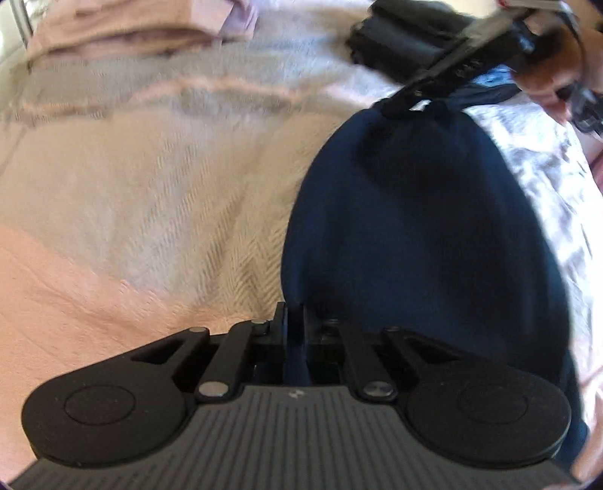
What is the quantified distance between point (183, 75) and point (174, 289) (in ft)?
1.113

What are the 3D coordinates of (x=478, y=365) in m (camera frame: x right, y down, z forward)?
(0.051, 0.035, 0.062)

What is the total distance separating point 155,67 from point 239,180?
1.109 ft

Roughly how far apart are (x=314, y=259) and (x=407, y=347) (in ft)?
0.304

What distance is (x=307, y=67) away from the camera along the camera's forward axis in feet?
1.137

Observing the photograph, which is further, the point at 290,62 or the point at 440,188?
the point at 290,62

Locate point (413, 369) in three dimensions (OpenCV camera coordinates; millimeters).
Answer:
(31, 36, 68)

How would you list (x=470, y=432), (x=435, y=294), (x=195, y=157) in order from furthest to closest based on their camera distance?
(x=195, y=157) > (x=435, y=294) > (x=470, y=432)

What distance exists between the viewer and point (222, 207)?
23.0cm

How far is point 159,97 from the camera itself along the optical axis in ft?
1.064

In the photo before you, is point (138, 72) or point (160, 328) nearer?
point (160, 328)

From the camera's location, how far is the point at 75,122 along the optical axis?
0.318m

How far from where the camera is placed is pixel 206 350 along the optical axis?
0.083 metres

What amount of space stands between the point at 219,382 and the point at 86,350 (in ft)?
0.625

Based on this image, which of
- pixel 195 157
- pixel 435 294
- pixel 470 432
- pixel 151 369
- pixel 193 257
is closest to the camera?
pixel 470 432

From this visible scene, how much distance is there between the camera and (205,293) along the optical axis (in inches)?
7.63

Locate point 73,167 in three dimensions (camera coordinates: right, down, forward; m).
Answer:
(-0.299, -0.098, 0.265)

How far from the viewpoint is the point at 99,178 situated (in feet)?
0.828

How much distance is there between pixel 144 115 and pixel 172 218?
0.643 feet

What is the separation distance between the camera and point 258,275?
0.199 metres

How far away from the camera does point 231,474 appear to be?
0.119ft

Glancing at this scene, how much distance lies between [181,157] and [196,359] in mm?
240

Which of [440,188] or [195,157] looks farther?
[195,157]
